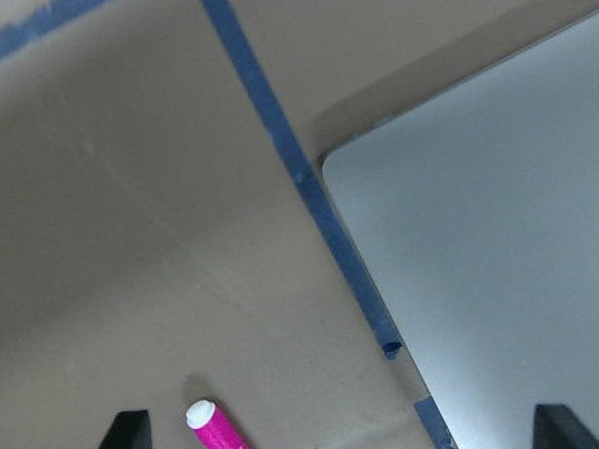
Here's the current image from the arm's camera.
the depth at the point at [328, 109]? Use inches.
10.5 in
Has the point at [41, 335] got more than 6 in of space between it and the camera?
yes
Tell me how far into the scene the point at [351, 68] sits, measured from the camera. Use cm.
26.1 cm
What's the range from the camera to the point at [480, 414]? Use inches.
12.4 in
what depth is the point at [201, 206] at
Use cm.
27.3 cm
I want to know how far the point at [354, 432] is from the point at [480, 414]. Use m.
0.063 m
